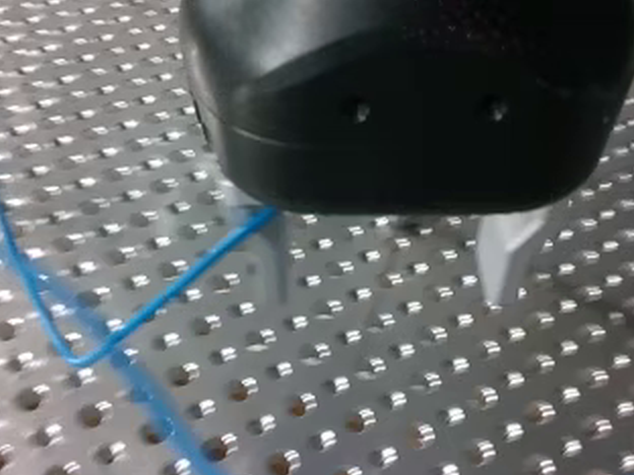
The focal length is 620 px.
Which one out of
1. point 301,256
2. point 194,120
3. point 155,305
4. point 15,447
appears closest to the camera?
point 15,447

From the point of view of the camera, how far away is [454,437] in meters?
0.20

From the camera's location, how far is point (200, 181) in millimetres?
263

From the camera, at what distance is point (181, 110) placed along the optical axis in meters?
0.29

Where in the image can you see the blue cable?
(192, 275)

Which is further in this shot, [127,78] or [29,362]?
[127,78]

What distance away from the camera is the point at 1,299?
0.709 ft

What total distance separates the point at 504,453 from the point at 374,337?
5.8 centimetres

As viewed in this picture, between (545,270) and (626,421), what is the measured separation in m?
0.07

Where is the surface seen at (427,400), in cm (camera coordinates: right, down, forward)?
(3.8, 5.6, 20.8)

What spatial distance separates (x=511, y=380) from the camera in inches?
8.45

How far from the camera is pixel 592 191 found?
0.29 meters

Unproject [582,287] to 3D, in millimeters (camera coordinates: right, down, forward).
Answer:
(108, 20, 249)

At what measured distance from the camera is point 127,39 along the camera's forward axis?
1.066 feet

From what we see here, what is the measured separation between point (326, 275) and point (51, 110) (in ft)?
0.48

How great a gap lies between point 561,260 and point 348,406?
0.12 m

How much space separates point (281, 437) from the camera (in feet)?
0.64

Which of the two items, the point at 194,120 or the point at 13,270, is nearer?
the point at 13,270
